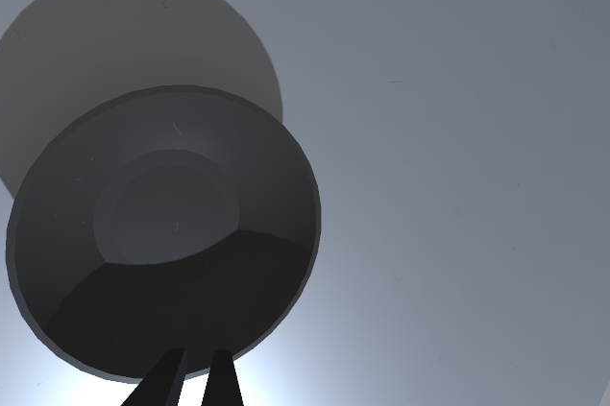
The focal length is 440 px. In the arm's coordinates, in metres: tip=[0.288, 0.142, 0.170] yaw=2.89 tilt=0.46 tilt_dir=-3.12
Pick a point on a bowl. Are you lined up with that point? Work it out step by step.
Bowl: at (162, 231)
Spot straight below the gripper: (140, 225)
Gap right in the picture ≈ 0.010 m
Gap up in the picture ≈ -0.005 m
Picture right, in the arm's axes = (cos(yaw), sin(yaw)) = (cos(2.89), sin(2.89)) = (-0.969, 0.249)
Picture up, in the arm's axes = (-sin(yaw), cos(yaw)) = (-0.249, -0.969)
Move = gap right * picture right + gap up * picture up = 0.010 * (-0.969, 0.249) + (-0.005) * (-0.249, -0.969) = (-0.008, 0.007) m
Target = tip + move = (0.288, 0.142) + (-0.008, 0.007) = (0.280, 0.149) m
Length of the move = sqrt((-0.008)^2 + 0.007^2) = 0.011 m
Lined up (within 0.02 m)? 0.011 < 0.02, so yes
